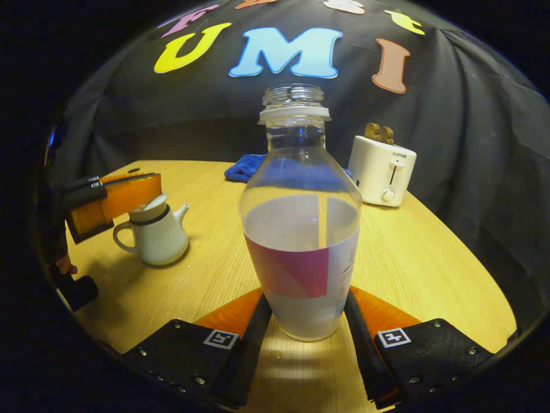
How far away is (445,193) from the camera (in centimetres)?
42.4

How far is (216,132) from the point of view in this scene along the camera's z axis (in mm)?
546

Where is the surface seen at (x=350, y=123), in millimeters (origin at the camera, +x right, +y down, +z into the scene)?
(219, -293, 469)

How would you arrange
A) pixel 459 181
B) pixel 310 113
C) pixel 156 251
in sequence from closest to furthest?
pixel 310 113 < pixel 156 251 < pixel 459 181

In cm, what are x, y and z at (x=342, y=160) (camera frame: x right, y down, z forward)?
(20.9, -16.5, 53.0)

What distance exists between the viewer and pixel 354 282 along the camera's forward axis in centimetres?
18.8

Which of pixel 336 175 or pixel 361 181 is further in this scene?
pixel 361 181

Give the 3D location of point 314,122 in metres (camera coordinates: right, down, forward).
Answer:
(0.015, -0.040, 0.068)

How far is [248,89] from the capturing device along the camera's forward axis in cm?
46.1

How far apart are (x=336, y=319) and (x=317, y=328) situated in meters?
0.017

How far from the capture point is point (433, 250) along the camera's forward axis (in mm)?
220

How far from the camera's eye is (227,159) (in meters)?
0.588

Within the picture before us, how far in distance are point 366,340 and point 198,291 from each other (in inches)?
6.99

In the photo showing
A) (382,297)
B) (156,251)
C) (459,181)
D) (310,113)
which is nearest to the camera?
(310,113)

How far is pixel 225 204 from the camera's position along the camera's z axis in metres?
0.348

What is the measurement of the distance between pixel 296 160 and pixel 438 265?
11.90 inches

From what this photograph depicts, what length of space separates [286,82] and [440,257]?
2.067ft

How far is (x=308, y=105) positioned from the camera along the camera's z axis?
2.51 inches

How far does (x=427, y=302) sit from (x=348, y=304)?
15.1 centimetres

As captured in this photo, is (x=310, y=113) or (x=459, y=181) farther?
(x=459, y=181)

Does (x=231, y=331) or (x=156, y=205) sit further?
(x=156, y=205)

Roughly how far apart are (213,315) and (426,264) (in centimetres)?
29.2

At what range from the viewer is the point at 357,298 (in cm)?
10.2
